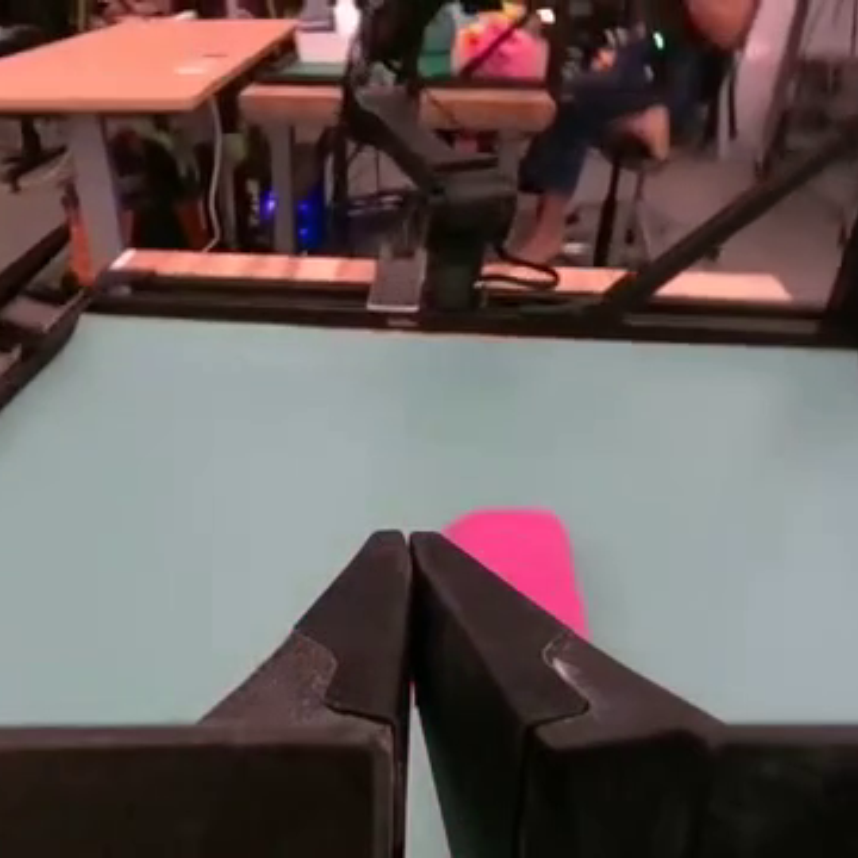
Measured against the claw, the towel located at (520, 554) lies right.
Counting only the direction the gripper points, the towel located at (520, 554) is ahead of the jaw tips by 32.1 cm.
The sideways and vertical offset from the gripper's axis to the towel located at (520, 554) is 10.3 cm to the right and 17.2 cm down.
